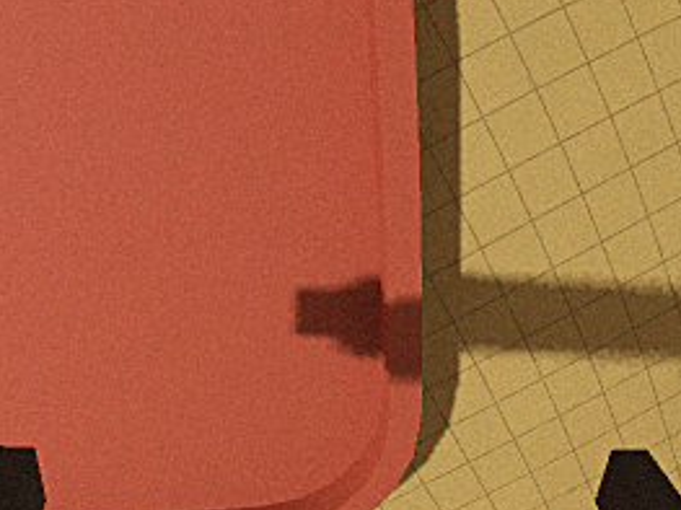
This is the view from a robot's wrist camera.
Q: What distance is the surface at column 467, row 146 from the camera at, in m?
A: That's 0.151 m.
Q: Of the surface at column 58, row 500 and the surface at column 226, row 24, is the latter farther from the camera?
A: no
Q: What is the depth value of the surface at column 34, row 68, in m?
A: I'd estimate 0.133 m.
Q: Where along the depth axis is the surface at column 154, row 151, counting from the camera, in m?
A: Around 0.141 m.
Q: Tell me the distance from the camera to the surface at column 400, row 384. Report lengths in m.
A: Maybe 0.154 m.
Q: Any idea how far the surface at column 547, row 340 is from the surface at column 34, row 68, in m?
A: Around 0.125 m.
